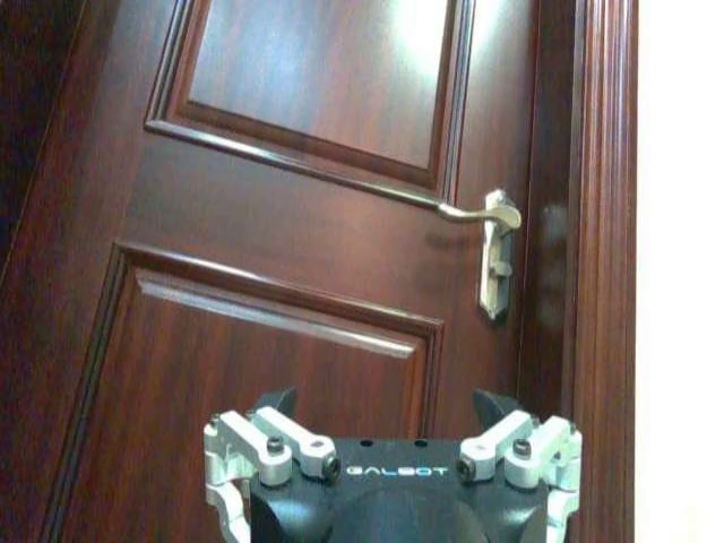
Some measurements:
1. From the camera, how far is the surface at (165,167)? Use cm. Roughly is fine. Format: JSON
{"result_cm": 50}
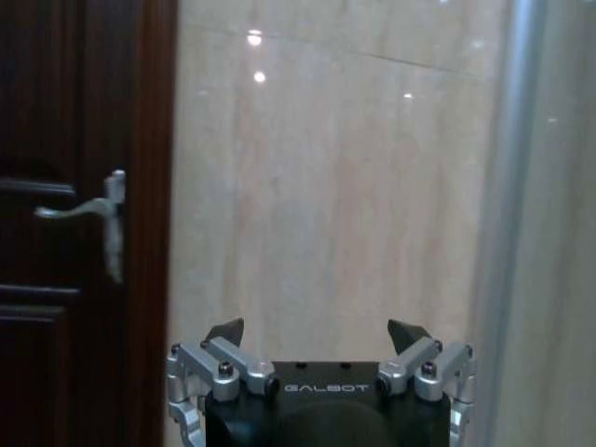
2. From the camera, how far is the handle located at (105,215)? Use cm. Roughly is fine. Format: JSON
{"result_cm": 51}
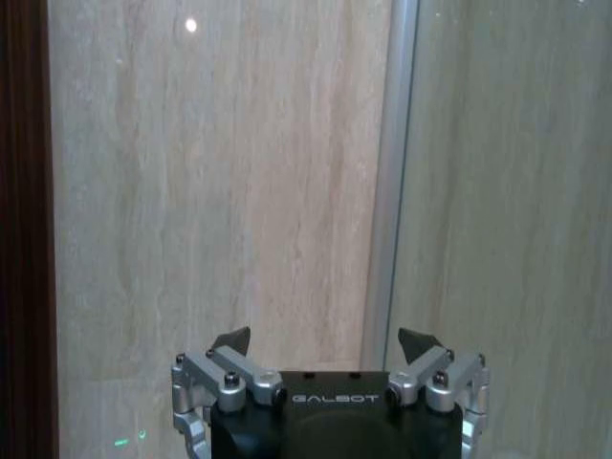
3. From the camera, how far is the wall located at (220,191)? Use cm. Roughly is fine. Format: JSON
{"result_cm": 49}
